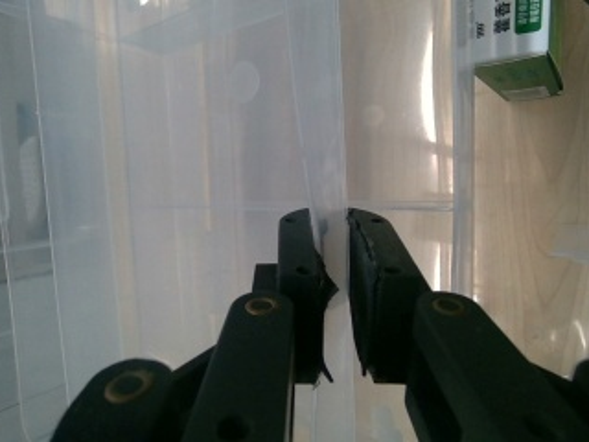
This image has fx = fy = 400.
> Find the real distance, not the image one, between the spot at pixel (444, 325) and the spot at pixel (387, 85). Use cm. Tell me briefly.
~23.2 cm
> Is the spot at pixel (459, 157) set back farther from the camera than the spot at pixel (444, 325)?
Yes.
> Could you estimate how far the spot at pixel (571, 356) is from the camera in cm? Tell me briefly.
The camera is 22.6 cm from the spot at pixel (571, 356).
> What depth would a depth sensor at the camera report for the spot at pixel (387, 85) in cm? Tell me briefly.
26.9 cm or so.
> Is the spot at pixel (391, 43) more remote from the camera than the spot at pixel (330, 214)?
Yes.
